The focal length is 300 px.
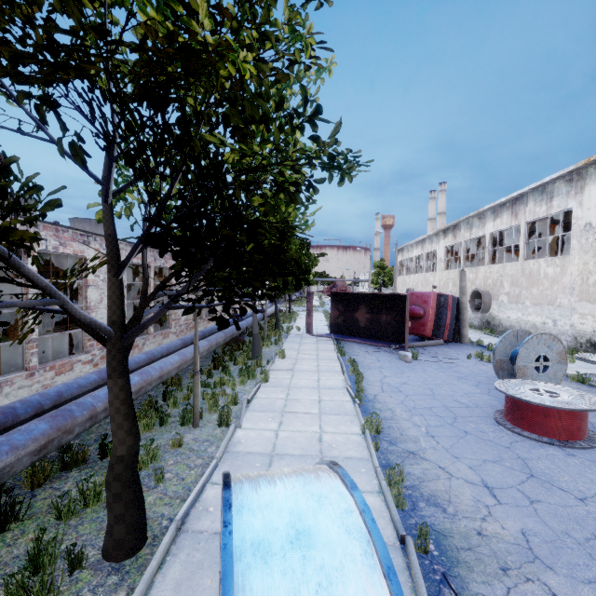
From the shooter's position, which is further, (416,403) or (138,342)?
(138,342)

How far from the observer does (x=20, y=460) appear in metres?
4.04

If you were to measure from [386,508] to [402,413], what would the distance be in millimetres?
3885

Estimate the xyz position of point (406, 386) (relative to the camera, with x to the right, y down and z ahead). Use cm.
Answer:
(382, 310, 1049)

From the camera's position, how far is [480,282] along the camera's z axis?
25.0m

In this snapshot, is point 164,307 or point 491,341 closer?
point 164,307

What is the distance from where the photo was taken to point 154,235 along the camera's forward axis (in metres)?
3.44

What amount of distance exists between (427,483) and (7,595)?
5.79 metres

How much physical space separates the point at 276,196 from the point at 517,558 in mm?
5540

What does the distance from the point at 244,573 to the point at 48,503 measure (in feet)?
16.7

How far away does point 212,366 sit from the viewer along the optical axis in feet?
39.7

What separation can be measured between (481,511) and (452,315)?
15.8 metres

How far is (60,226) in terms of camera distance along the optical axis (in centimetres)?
848

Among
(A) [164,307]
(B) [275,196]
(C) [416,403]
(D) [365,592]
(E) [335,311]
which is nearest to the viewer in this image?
(D) [365,592]

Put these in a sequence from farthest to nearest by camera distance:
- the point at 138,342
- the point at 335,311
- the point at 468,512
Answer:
the point at 335,311, the point at 138,342, the point at 468,512

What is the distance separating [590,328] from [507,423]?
12.1 metres

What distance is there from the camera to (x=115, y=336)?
3.74 m

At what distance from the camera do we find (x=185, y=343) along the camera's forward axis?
1166 cm

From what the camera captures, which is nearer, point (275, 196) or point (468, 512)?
point (275, 196)

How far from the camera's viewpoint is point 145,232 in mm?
3598

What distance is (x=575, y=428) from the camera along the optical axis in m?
6.72

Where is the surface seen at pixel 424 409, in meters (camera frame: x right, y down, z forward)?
(3.60, 3.17, 8.49)

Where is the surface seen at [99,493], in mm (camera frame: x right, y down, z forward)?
(-3190, 3130, 4781)
